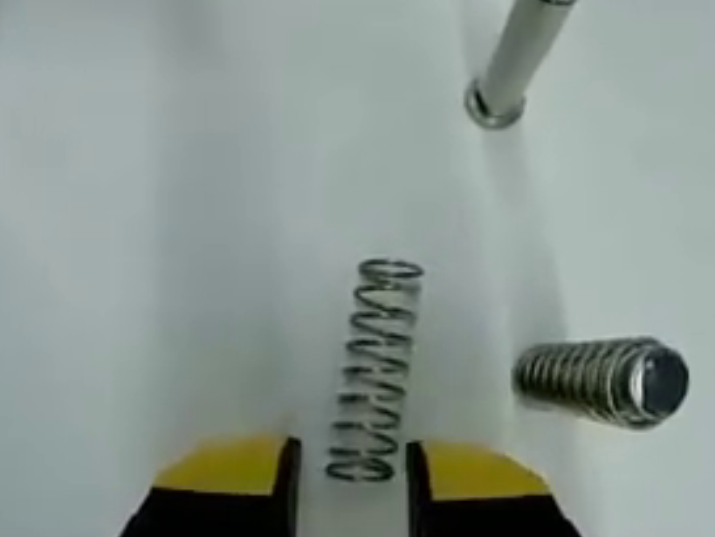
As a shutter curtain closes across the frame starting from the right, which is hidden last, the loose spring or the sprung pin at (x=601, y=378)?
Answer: The loose spring
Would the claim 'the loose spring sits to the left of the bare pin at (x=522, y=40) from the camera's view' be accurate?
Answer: Yes
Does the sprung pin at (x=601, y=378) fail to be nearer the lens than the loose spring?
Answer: No
